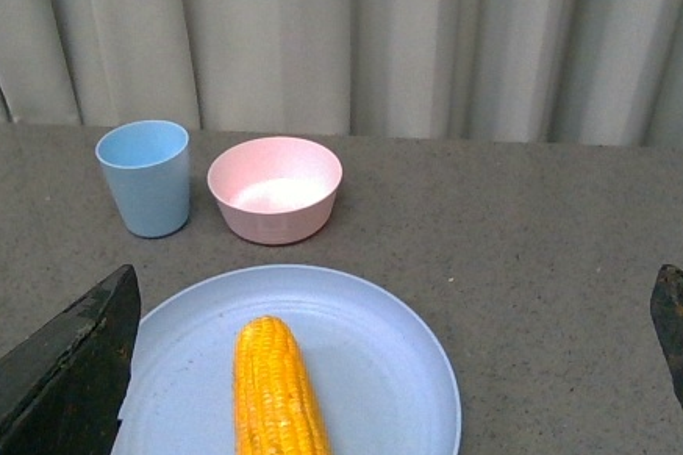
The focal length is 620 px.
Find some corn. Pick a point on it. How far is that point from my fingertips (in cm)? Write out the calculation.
Where the fingertips would meet: at (380, 280), depth ≈ 10.0 cm
Corn: at (285, 452), depth ≈ 32.1 cm
Forward = object depth - fingertip depth = 32.1 - 10.0 = 22.1 cm
Right of the fingertips ≈ -3.2 cm
Down from the fingertips ≈ 13.9 cm
Distance = √(forward² + right² + down²) = √(22.1² + (-3.2)² + 13.9²) = 26.3 cm
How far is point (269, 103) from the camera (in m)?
0.692
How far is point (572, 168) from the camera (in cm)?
64.8
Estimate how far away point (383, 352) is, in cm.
42.7
